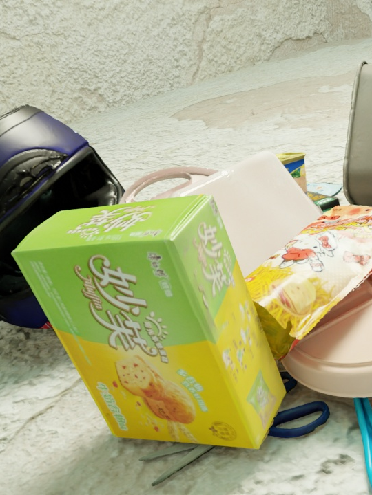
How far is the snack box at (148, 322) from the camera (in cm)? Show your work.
Edge pixels: (105, 205), (193, 443)
True span: about 21.2 cm
Span in pixels = sqrt((193 - 105)^2 + (443 - 205)^2) = 254 px
Focal length: about 630 px
Depth = focal length * true span / span in pixels = 630 * 21.2 / 254 = 52.6 cm
